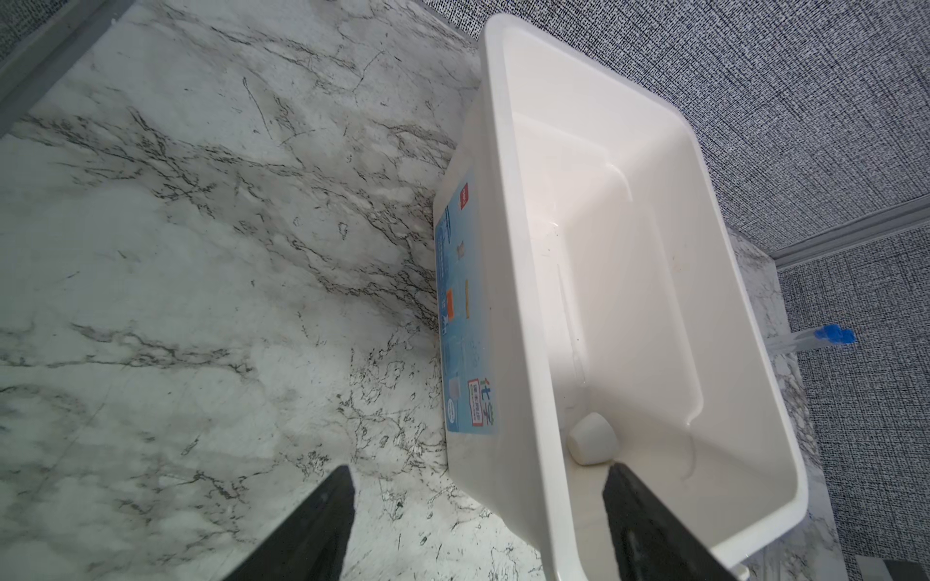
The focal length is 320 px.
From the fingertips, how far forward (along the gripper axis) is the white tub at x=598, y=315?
27.0 cm
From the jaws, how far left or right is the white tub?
right: 14.6 cm
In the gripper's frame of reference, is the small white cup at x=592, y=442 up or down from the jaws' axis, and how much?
down: 18.0 cm
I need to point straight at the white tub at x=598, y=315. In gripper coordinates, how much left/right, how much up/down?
right: 14.6 cm, then down: 10.1 cm
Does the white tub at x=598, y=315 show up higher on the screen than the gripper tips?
yes
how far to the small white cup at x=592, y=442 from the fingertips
27.3 cm
